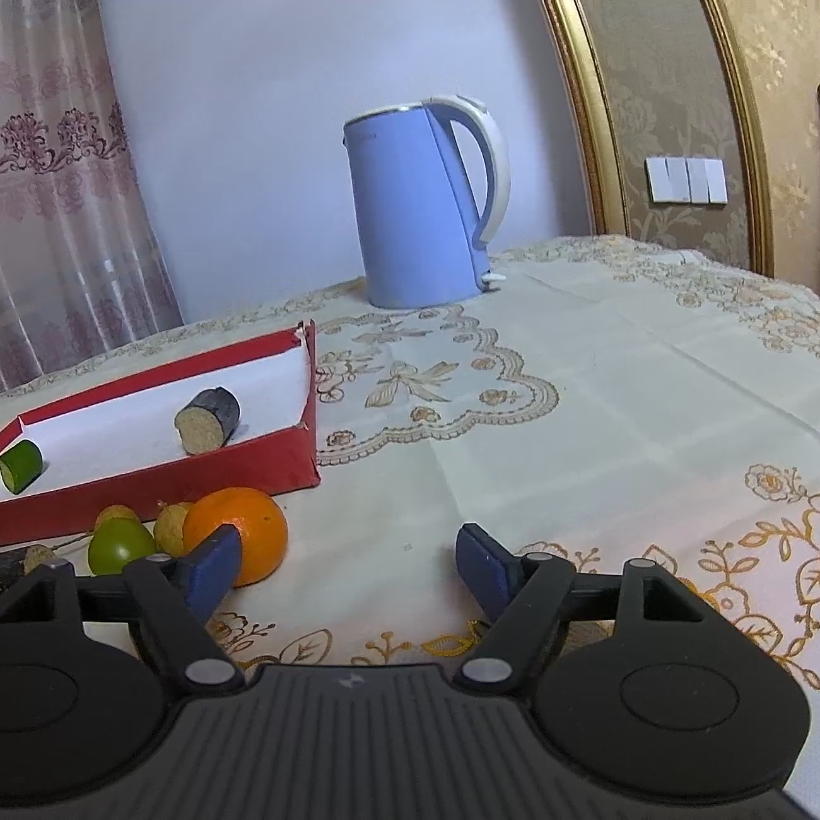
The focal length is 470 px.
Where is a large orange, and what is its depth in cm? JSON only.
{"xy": [253, 513], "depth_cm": 17.9}
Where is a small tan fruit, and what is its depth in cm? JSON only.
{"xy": [173, 513], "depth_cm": 20.3}
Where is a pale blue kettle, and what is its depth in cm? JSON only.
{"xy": [422, 229], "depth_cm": 47.0}
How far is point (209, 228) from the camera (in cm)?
124.5
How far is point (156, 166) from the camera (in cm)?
119.1
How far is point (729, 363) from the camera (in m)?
0.243
